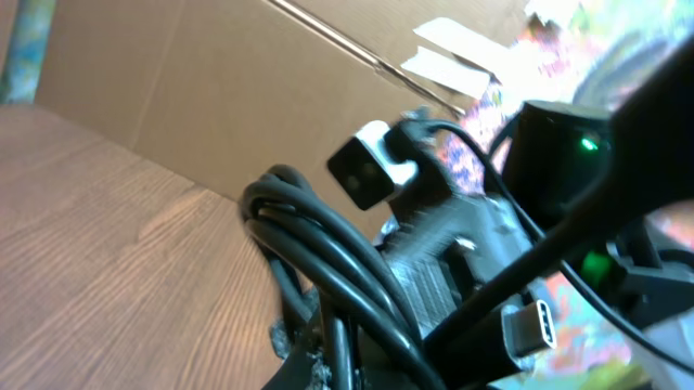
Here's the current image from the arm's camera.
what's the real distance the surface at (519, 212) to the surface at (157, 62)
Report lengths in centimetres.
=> 76.6 centimetres
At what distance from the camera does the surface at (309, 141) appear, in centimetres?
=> 78.6 centimetres
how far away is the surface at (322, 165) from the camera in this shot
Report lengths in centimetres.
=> 80.9 centimetres
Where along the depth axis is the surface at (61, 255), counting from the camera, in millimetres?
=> 491 millimetres
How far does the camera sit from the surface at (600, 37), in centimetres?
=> 71.9 centimetres
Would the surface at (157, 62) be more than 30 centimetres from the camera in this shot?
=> yes
